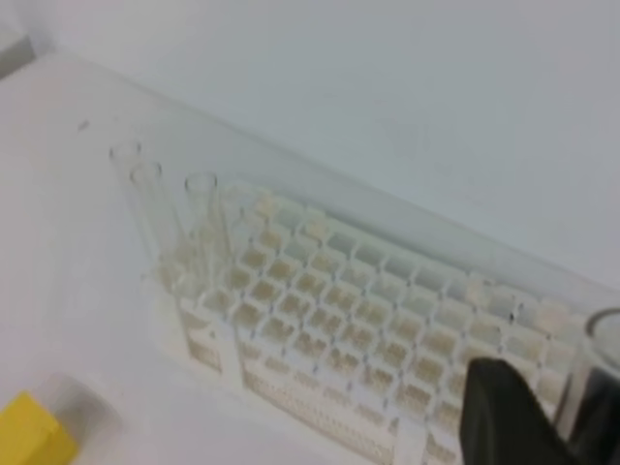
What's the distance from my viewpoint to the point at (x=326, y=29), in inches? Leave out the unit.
17.0
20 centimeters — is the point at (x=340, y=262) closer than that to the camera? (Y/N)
N
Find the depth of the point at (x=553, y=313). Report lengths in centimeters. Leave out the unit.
41.2
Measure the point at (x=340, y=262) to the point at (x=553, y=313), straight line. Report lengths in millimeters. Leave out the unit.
152
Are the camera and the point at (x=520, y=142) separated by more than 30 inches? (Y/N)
N
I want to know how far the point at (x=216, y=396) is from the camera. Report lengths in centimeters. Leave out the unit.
37.4
